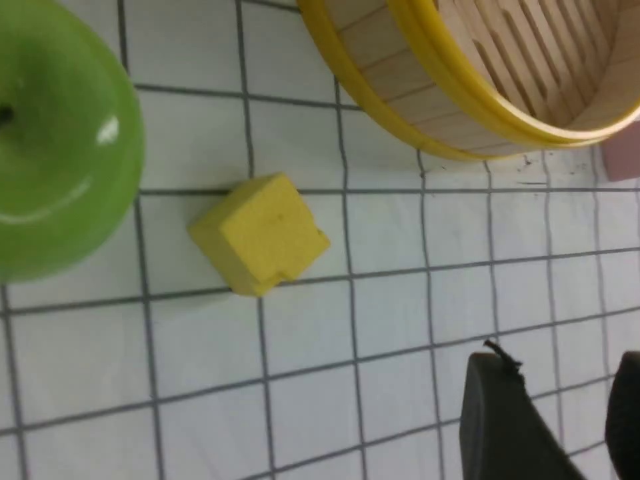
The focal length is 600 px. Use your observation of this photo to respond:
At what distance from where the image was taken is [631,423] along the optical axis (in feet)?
0.34

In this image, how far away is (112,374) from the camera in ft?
0.74

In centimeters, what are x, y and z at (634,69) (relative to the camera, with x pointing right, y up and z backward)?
(17.2, 9.3, -33.1)

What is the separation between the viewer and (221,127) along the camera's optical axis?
24.8 cm

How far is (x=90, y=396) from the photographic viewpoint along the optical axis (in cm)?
22.2

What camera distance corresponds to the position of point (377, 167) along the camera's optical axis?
29.2 centimetres

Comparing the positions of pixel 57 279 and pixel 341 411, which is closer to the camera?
pixel 57 279

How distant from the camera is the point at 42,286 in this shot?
8.43 inches

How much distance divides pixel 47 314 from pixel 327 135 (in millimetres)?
139

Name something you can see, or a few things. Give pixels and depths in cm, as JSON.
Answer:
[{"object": "green apple", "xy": [12, 141], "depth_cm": 14.9}, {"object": "yellow cube", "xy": [257, 233], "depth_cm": 21.9}]

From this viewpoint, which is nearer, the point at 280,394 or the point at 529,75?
the point at 280,394

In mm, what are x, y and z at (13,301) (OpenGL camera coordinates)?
(-105, -21, -210)

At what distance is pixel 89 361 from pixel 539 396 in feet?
0.85

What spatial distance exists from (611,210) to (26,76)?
0.39 meters

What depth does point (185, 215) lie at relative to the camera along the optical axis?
0.24 meters

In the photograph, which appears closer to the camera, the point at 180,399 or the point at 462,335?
the point at 180,399

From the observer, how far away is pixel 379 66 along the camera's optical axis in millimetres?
258

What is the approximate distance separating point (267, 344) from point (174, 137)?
0.10 m
